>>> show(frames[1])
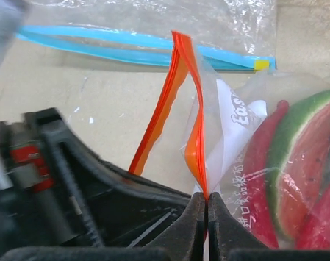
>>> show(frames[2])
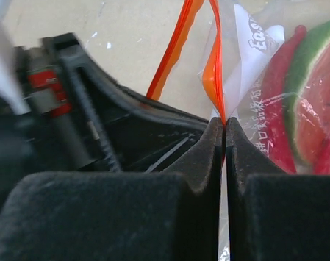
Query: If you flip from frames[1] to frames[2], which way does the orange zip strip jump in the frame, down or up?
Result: up
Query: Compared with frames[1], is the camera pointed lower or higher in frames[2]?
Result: lower
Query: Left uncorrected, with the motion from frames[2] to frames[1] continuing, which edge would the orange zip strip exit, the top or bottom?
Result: bottom
